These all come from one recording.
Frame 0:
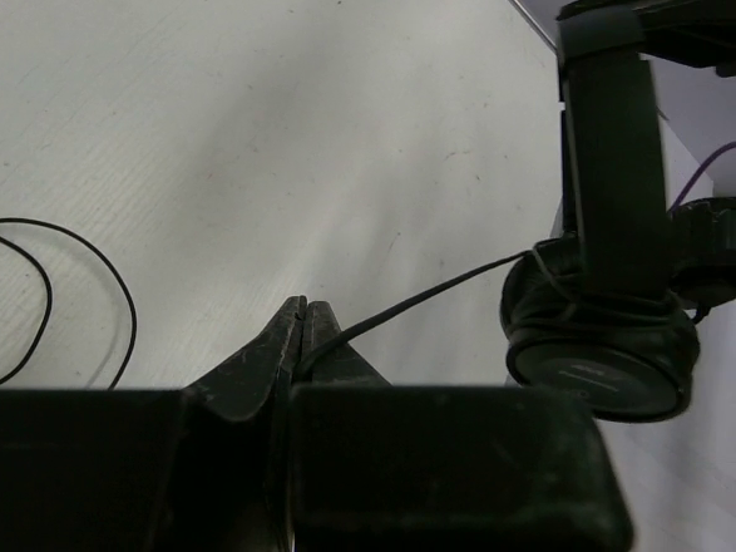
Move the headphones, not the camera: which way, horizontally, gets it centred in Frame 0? left
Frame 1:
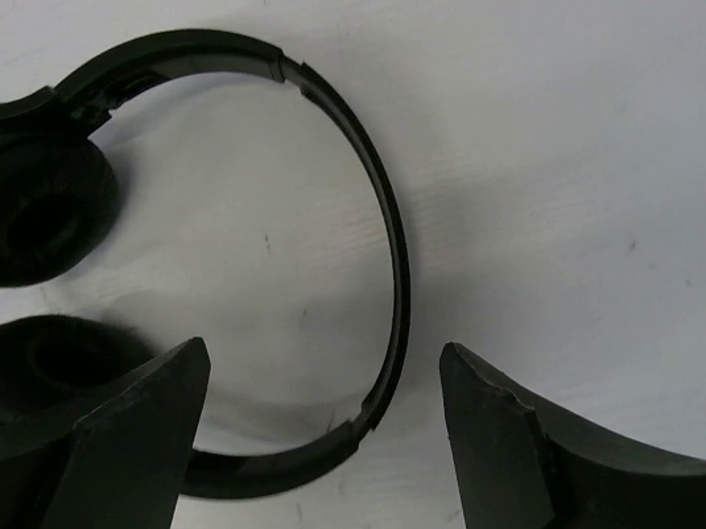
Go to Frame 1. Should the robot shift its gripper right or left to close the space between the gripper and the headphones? left
